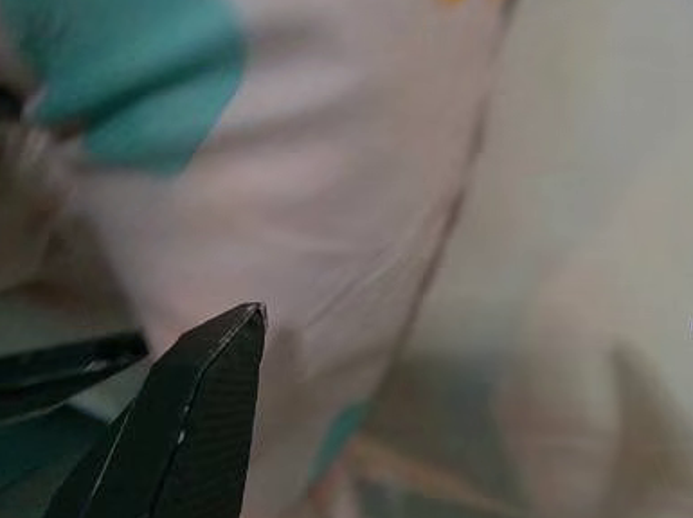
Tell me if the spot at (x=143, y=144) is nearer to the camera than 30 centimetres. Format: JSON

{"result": true}

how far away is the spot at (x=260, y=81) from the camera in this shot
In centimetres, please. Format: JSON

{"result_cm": 14.5}

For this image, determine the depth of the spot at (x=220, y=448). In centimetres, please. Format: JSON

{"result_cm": 9.3}

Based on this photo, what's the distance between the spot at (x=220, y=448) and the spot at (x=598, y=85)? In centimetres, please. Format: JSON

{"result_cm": 15.3}

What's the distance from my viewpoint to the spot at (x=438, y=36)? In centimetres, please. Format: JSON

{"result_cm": 17.5}

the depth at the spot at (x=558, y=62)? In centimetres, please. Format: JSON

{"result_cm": 20.2}

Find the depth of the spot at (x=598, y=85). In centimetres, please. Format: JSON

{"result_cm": 19.8}

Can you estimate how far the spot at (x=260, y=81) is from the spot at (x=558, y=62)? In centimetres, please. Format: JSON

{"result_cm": 9.9}

